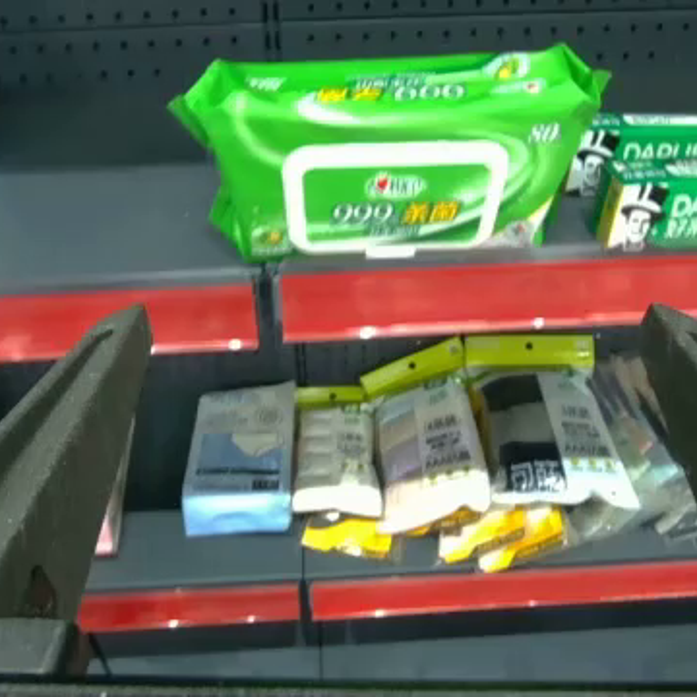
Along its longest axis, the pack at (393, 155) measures 0.184 m.
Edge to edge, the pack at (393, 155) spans 0.106 m.
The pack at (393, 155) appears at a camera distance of 0.318 m.
